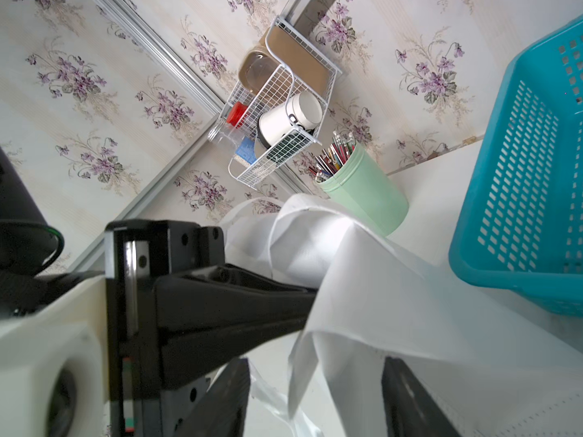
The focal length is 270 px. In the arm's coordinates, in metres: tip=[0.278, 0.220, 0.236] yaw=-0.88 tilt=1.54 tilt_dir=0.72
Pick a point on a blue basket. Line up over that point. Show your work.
Blue basket: at (578, 230)
Spot straight below the gripper: below the image
Offset right in the image ≈ 0.154 m
Offset up in the image ≈ 0.186 m
Image right, in the arm's axes = (cos(yaw), sin(yaw)) = (cos(-0.88), sin(-0.88)) = (0.637, -0.771)
Image up, in the arm's axes = (-sin(yaw), cos(yaw)) = (0.771, 0.637)
Move = offset right × image right + offset up × image up = 0.154 × (0.637, -0.771) + 0.186 × (0.771, 0.637) = (0.242, 0.000) m
New position = tip + move = (0.278, 0.220) + (0.242, 0.000) = (0.520, 0.220) m
Length of the move = √(0.242² + 0.000²) = 0.242 m
Lined up to begin with (within 0.02 m)? 0.242 ≥ 0.02, so no
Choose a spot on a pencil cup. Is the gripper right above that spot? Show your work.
Pencil cup: at (361, 188)
Spot straight below the gripper: below the image
Offset right in the image ≈ -0.012 m
Offset up in the image ≈ 0.382 m
Image right, in the arm's axes = (cos(yaw), sin(yaw)) = (cos(-0.88), sin(-0.88)) = (0.637, -0.771)
Image up, in the arm's axes = (-sin(yaw), cos(yaw)) = (0.771, 0.637)
Move = offset right × image right + offset up × image up = -0.012 × (0.637, -0.771) + 0.382 × (0.771, 0.637) = (0.287, 0.253) m
New position = tip + move = (0.278, 0.220) + (0.287, 0.253) = (0.565, 0.473) m
Length of the move = √(0.287² + 0.253²) = 0.383 m
Lined up (within 0.02 m)? 0.383 ≥ 0.02, so no
